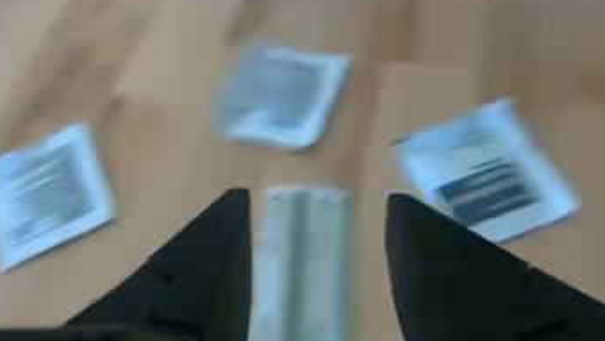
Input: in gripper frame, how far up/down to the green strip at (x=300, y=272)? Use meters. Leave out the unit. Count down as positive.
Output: 0.078
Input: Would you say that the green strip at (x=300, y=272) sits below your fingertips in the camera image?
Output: yes
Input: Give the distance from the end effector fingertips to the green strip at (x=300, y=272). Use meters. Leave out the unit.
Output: 0.121
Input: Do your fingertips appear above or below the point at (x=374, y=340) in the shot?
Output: above
